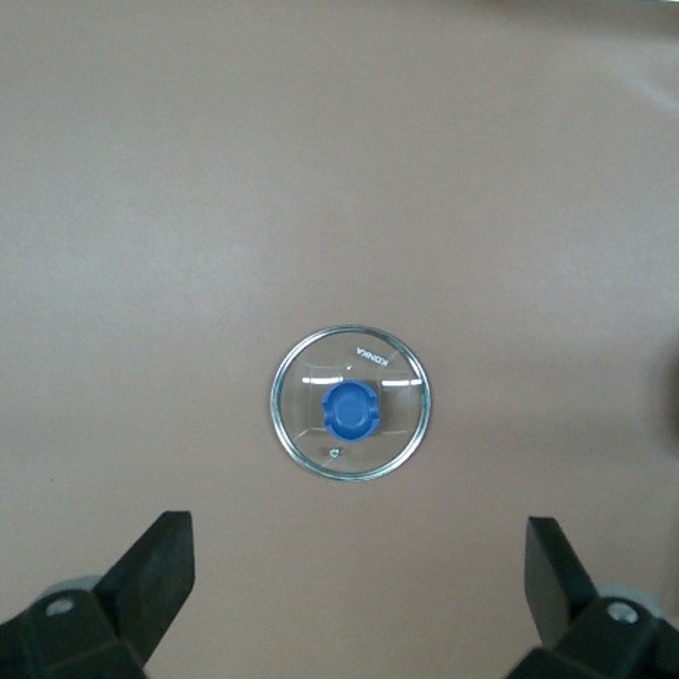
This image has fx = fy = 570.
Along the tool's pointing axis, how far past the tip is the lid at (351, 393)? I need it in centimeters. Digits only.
40.3
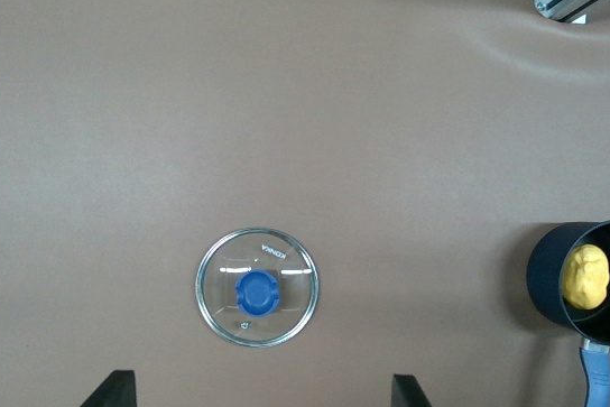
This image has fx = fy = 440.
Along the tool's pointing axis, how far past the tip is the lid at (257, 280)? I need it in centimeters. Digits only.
40.3
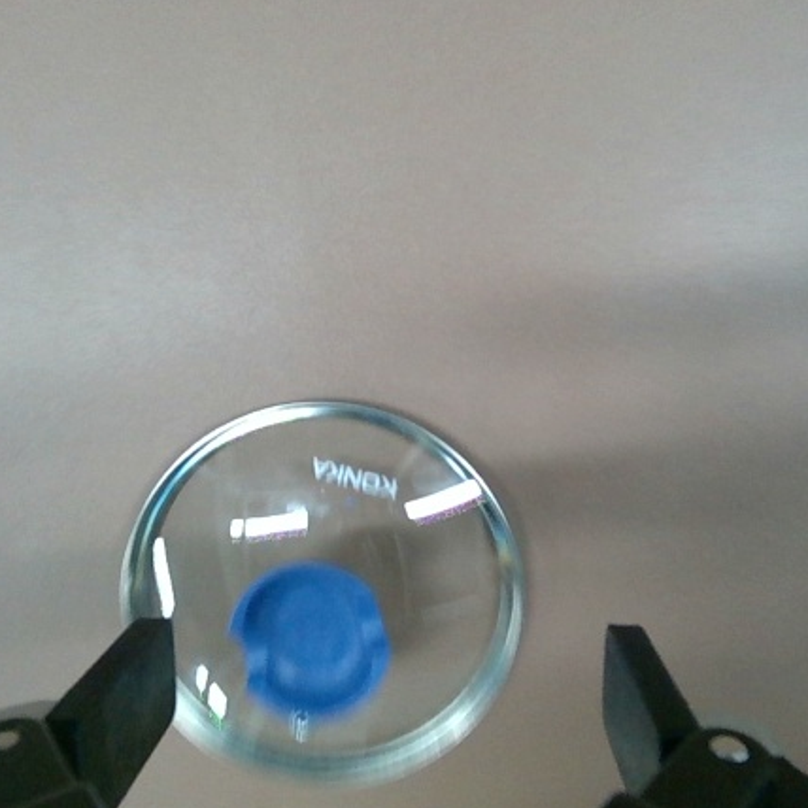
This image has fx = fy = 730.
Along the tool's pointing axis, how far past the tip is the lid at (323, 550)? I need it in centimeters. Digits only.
15.6
